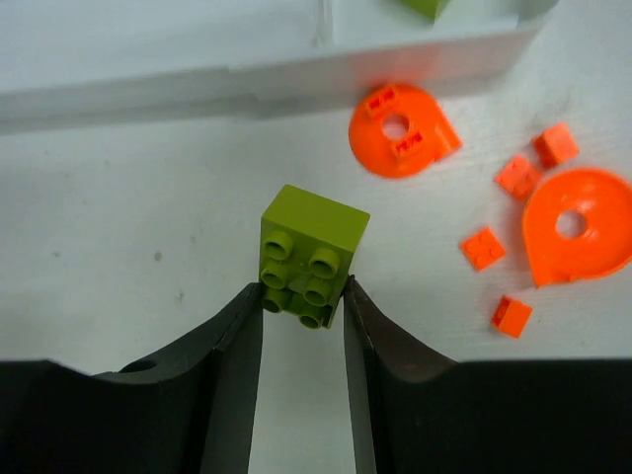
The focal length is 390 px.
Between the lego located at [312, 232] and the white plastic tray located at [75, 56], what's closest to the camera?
lego
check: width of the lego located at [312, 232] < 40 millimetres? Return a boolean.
true
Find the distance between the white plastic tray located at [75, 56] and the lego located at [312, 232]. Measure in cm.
21.5
